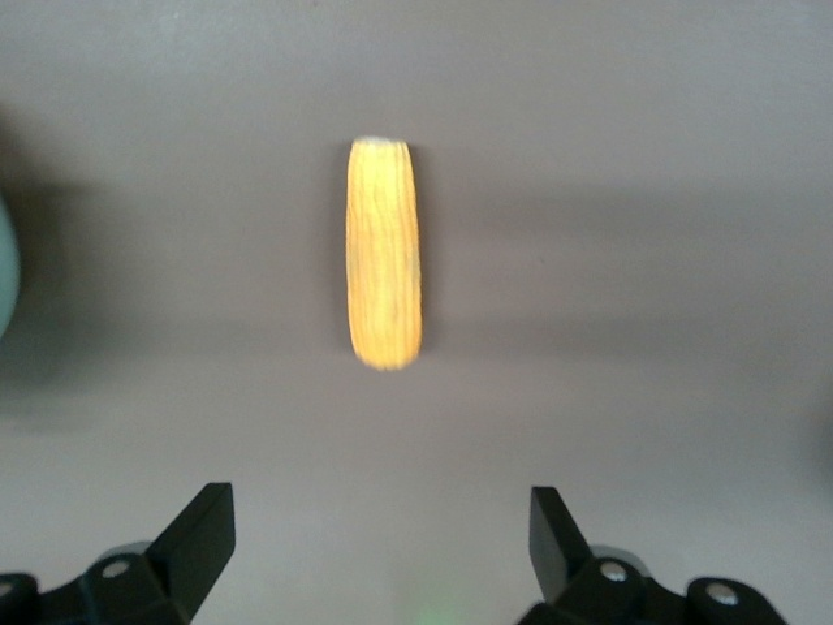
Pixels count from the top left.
Input: Point to the corn. Return JSON.
Output: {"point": [385, 254]}
